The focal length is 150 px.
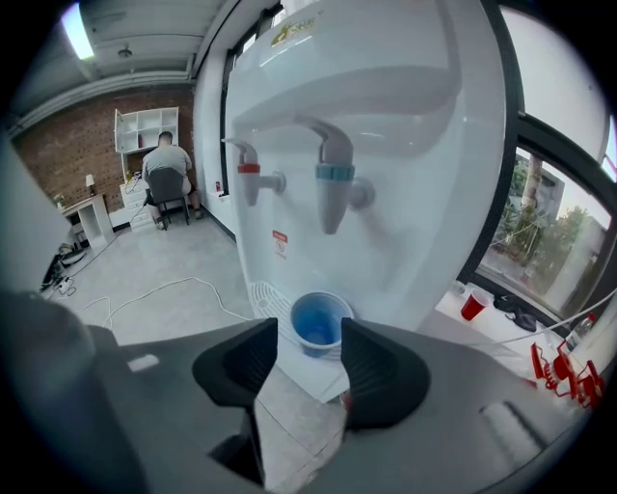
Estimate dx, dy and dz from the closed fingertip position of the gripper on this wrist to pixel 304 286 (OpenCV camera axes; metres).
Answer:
(0.001, 0.006, 0.104)

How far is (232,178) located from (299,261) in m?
0.159

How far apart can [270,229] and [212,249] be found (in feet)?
4.347

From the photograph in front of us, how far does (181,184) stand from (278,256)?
210.9cm

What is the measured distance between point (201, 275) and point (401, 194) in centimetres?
121.3

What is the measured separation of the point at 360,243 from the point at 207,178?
92.68 inches

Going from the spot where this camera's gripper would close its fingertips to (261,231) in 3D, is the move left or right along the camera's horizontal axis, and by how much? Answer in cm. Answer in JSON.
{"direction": "left", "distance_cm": 6.8}

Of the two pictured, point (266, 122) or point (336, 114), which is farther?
point (266, 122)

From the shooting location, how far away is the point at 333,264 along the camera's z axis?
0.530ft

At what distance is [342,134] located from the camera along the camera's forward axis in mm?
67

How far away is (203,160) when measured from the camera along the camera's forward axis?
62.11 inches

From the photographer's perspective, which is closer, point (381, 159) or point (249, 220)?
point (381, 159)

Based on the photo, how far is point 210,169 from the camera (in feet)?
5.526

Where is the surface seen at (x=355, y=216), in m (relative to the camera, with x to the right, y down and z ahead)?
(0.043, -0.027, 0.127)

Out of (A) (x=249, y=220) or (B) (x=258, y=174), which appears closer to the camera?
(B) (x=258, y=174)

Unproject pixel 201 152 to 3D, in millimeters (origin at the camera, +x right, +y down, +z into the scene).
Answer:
(-1549, -1356, 1609)

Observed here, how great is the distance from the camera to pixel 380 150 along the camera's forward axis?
9.1cm

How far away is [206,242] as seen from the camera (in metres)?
1.336

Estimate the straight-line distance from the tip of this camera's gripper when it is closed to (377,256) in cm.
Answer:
8.4

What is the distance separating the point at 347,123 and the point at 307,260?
0.506ft

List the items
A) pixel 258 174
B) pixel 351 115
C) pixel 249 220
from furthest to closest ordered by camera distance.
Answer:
pixel 249 220
pixel 258 174
pixel 351 115

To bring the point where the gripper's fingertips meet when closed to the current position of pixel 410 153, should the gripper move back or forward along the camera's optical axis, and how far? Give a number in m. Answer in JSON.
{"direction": "back", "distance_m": 0.030}

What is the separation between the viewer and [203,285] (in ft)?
2.780

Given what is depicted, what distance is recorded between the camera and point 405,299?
0.116 m

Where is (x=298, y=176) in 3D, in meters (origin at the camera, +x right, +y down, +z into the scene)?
(-0.011, -0.080, 0.155)

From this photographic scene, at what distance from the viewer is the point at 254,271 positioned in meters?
0.274

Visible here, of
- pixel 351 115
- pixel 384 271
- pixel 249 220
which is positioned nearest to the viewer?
pixel 351 115
